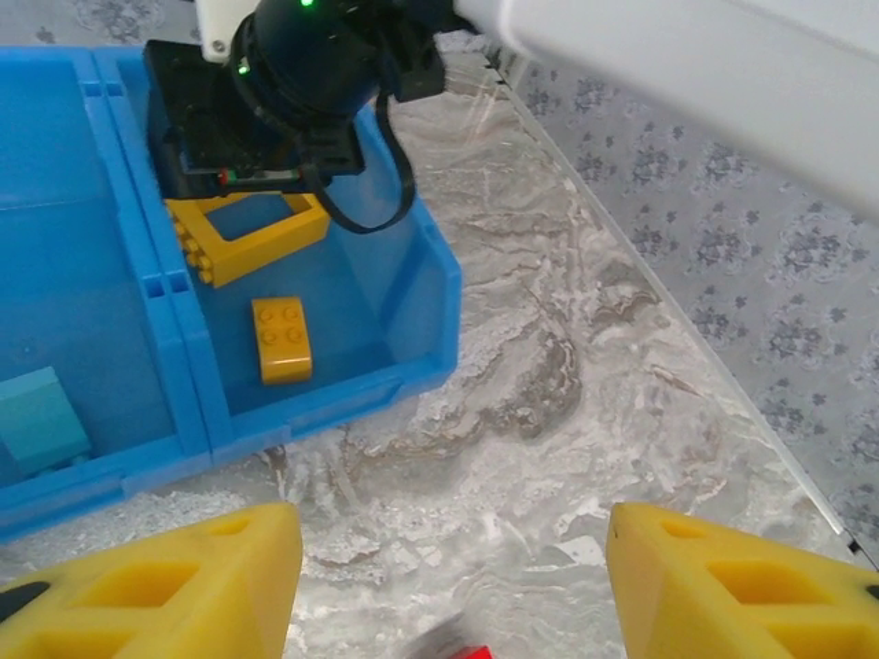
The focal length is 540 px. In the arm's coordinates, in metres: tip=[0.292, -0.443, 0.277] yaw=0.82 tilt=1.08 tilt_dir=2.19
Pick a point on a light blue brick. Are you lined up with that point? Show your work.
Light blue brick: at (39, 419)
Spot straight below the gripper: (296, 640)
Error right in the picture ~ -0.148 m
Error up in the picture ~ 0.091 m
Picture right, in the arm's axes = (cos(yaw), sin(yaw)) = (cos(0.82), sin(0.82)) = (0.682, 0.731)
Picture up, in the arm's axes = (-sin(yaw), cos(yaw)) = (-0.731, 0.682)
Move = error right * picture right + error up * picture up = -0.148 * (0.682, 0.731) + 0.091 * (-0.731, 0.682) = (-0.167, -0.046) m
New position = tip + move = (0.292, -0.443) + (-0.167, -0.046) = (0.125, -0.489) m
Length of the move = sqrt((-0.167)**2 + (-0.046)**2) = 0.173 m
Lined up (within 0.02 m)? 0.173 >= 0.02, so no
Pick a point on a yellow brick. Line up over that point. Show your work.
Yellow brick: at (282, 339)
Spot straight below the gripper: (296, 640)
Error right in the picture ~ -0.039 m
Error up in the picture ~ 0.170 m
Picture right, in the arm's axes = (cos(yaw), sin(yaw)) = (cos(0.82), sin(0.82)) = (0.682, 0.731)
Picture up, in the arm's axes = (-sin(yaw), cos(yaw)) = (-0.731, 0.682)
Move = error right * picture right + error up * picture up = -0.039 * (0.682, 0.731) + 0.170 * (-0.731, 0.682) = (-0.151, 0.087) m
New position = tip + move = (0.292, -0.443) + (-0.151, 0.087) = (0.141, -0.356) m
Length of the move = sqrt((-0.151)**2 + 0.087**2) = 0.174 m
Already lined up (within 0.02 m)? 0.174 >= 0.02, so no
